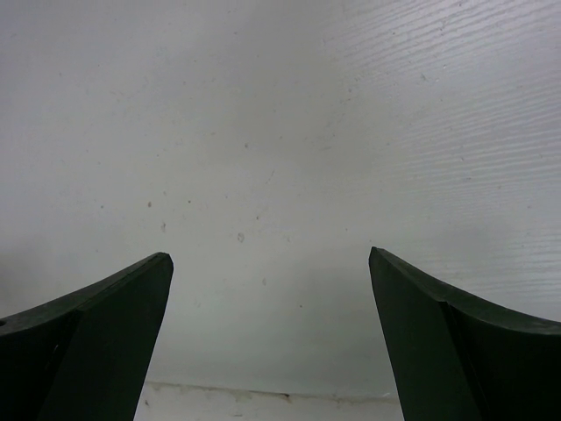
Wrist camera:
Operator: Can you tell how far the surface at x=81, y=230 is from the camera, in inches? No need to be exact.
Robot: I'd say 16 inches.
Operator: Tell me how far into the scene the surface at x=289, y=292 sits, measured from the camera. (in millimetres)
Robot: It's about 310 millimetres away.
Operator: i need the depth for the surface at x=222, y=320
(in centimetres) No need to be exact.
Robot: Around 35 centimetres.
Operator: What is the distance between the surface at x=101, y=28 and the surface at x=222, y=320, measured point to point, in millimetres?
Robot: That's roughly 309 millimetres.
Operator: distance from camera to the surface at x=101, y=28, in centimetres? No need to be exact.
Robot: I'd estimate 33 centimetres.
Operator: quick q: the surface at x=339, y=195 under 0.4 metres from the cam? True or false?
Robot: true
